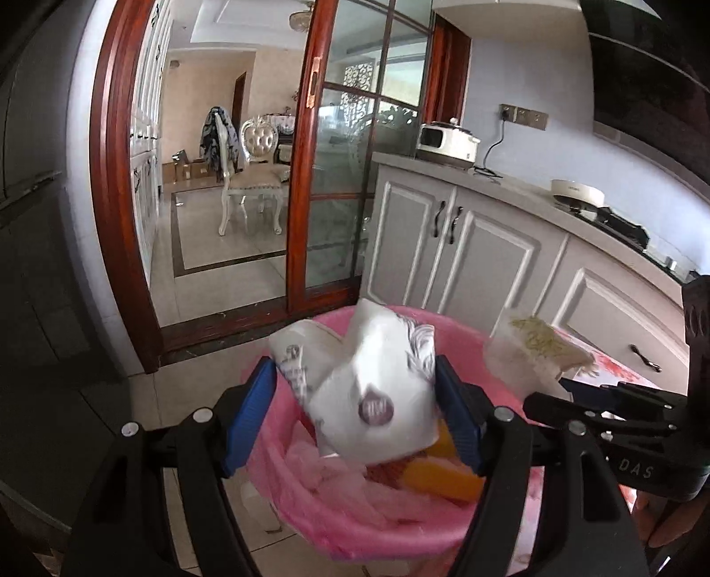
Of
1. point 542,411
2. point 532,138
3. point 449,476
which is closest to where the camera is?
point 542,411

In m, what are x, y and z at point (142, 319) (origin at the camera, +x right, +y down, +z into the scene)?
(-0.797, 0.104, 0.799)

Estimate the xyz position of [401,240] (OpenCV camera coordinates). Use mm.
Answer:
(181, -198, 1024)

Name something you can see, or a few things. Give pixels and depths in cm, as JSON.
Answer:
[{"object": "crumpled white wrapper", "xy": [372, 390], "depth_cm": 9.8}, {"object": "pink bin", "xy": [356, 523], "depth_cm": 10.8}]

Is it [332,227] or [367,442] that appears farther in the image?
[332,227]

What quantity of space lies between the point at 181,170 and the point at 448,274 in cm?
500.9

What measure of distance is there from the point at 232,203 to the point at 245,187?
1.16 m

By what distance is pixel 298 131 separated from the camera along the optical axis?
88.7 centimetres

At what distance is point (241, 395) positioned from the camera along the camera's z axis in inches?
3.41

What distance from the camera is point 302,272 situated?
4.035 feet

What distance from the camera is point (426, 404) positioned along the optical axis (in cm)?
10.0

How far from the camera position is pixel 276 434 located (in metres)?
0.17

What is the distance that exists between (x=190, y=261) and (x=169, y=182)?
3.50 meters

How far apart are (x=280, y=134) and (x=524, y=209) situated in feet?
11.20

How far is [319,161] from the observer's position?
1056 mm

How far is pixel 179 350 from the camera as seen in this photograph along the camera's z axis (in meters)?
1.00

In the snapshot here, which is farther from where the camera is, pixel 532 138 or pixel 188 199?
pixel 188 199

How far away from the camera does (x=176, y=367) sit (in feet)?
3.03
